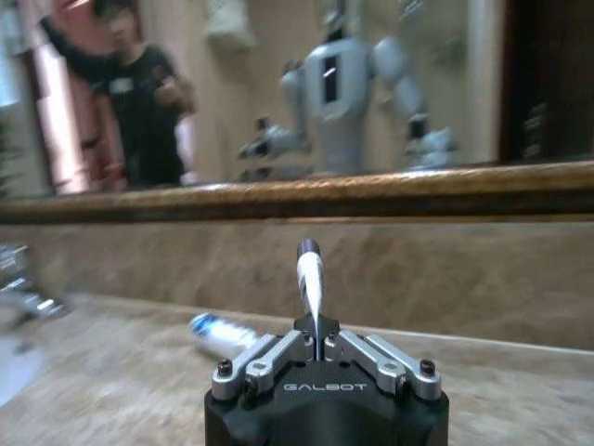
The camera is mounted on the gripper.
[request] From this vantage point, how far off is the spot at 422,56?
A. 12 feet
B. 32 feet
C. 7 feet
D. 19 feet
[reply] C
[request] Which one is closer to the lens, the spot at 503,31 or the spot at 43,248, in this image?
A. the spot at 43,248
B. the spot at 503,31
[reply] A
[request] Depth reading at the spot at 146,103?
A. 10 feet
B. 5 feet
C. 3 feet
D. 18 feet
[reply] B
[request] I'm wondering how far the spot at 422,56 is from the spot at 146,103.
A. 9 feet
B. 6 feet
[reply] B
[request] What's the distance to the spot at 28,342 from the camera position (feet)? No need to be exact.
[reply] 2 feet.
